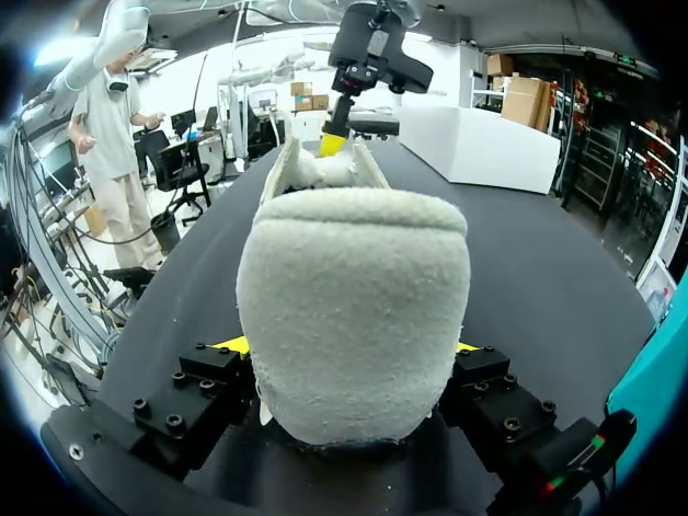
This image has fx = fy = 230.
From the viewpoint of this photo, point (363, 67) is 0.171 m away.
The distance separating point (400, 137) and point (484, 339) is roughly 0.662 m.
From the lens, point (397, 67) is about 0.181 m away.
